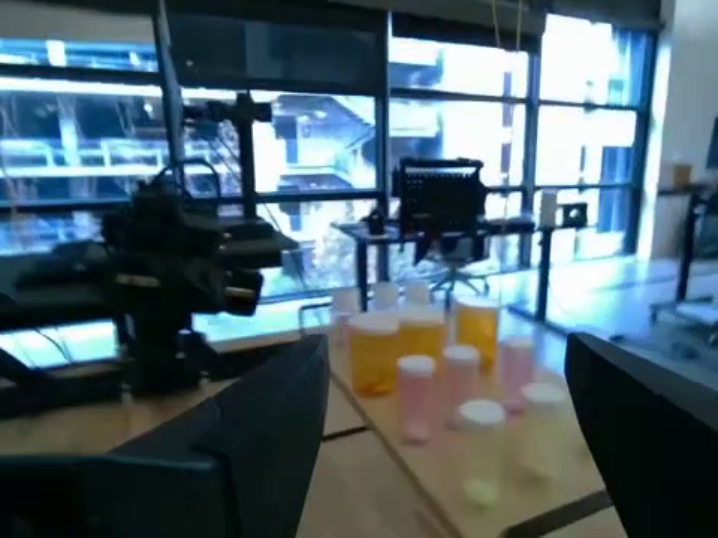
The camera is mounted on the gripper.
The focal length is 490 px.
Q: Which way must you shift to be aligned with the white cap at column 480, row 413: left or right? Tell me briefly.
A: My answer: right.
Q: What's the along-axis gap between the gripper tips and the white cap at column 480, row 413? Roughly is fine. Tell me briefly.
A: Around 0.14 meters forward.
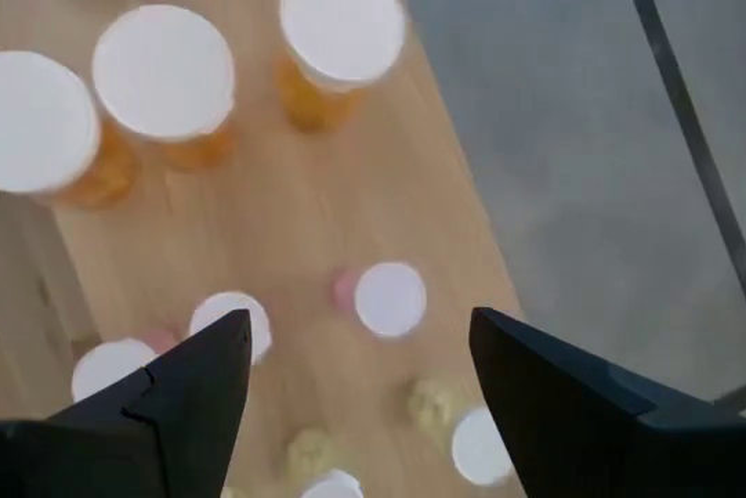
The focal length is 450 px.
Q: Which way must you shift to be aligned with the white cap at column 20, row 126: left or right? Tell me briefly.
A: My answer: left.
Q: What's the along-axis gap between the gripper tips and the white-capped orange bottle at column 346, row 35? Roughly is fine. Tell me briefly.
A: Around 0.08 meters forward.
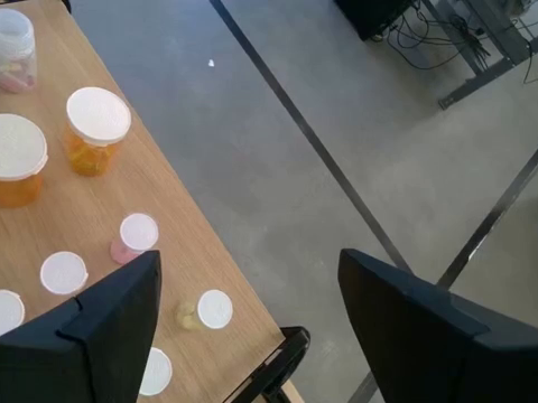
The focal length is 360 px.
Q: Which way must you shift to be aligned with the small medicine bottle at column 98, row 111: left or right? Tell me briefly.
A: My answer: left.
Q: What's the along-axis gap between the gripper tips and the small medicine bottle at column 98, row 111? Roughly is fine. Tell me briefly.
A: Around 0.17 meters forward.
